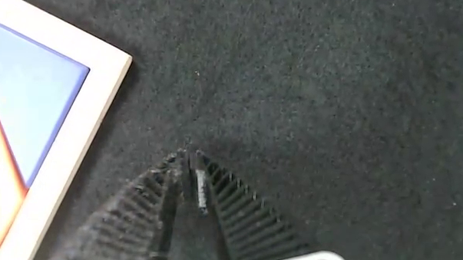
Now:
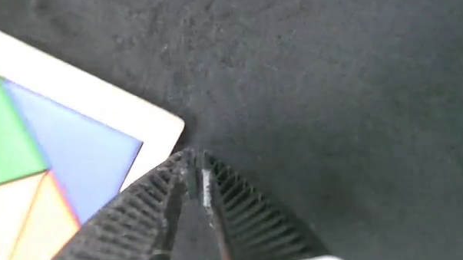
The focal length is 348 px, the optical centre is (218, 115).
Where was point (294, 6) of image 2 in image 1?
out of view
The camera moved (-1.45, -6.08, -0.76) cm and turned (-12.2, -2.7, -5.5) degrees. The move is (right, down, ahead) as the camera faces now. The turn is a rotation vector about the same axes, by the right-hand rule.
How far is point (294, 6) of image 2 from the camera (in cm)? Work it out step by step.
In image 1: out of view, so can't triangulate
Estimated depth ≈ 11.7 cm
